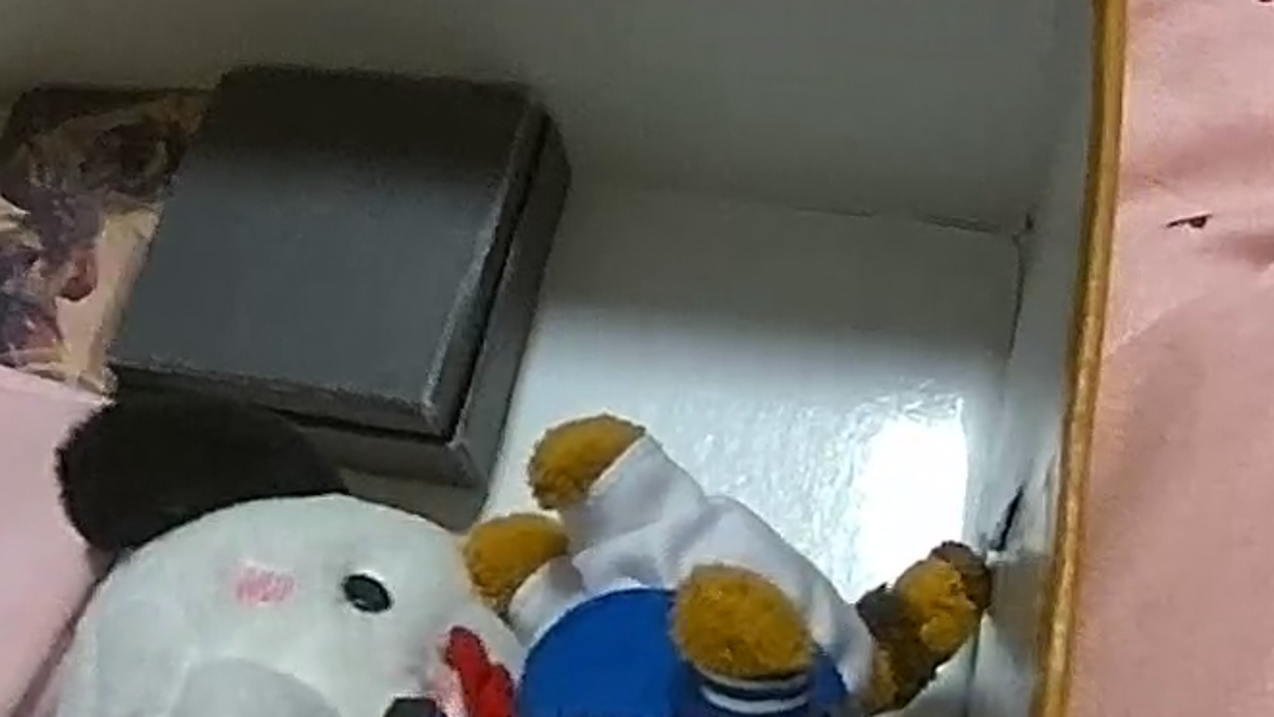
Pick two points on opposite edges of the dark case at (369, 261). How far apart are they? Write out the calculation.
Actual size ≈ 7.7 cm
Opposite edges: (164, 206), (534, 306)
Size in the image = sqrt((534 - 164)^2 + (306 - 206)^2) = 383 px
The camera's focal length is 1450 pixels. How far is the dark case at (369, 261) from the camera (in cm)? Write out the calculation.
Depth = focal length * actual size / size in the image = 1450 * 7.7 / 383 = 29.2 cm
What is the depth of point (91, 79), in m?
0.305
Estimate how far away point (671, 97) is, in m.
0.272
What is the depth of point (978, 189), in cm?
27.2
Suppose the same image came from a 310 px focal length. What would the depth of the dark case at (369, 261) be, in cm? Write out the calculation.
Depth = focal length * actual size / size in the image = 310 * 7.7 / 383 = 6.2 cm
